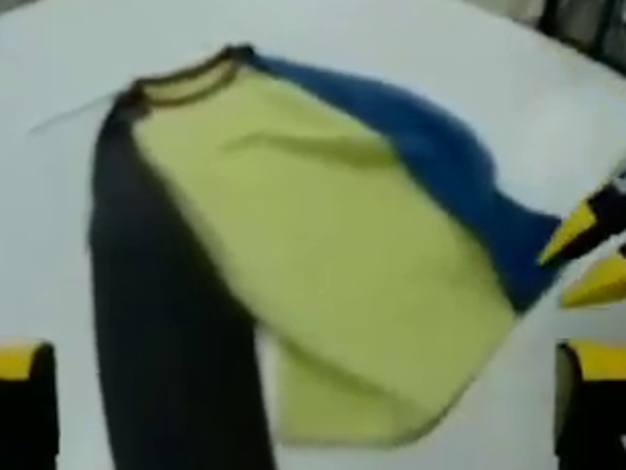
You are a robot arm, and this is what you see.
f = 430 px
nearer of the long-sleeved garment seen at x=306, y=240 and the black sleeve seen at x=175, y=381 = black sleeve
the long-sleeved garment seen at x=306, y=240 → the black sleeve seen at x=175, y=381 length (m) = 0.138
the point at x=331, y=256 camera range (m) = 0.306
